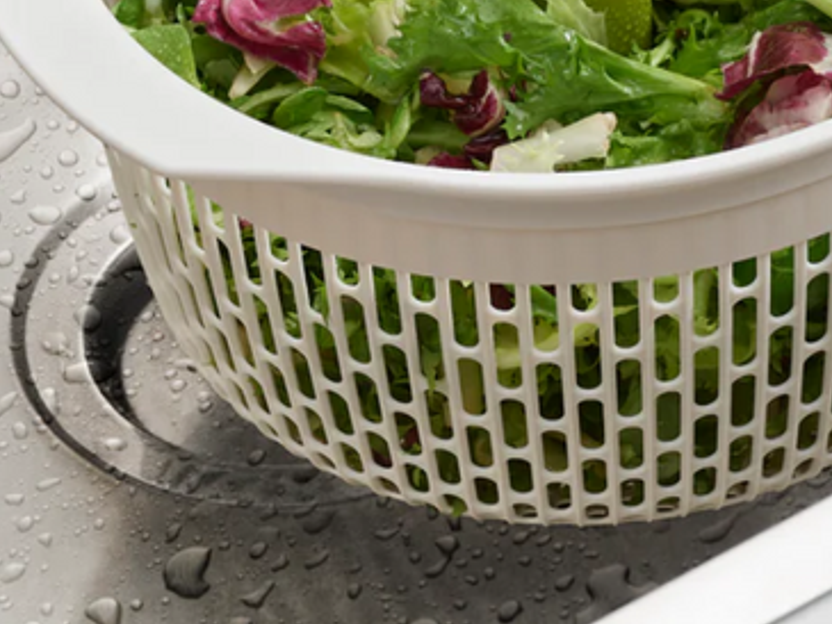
how far away is the drain strainer from the camera in this shot -> about 0.877 m
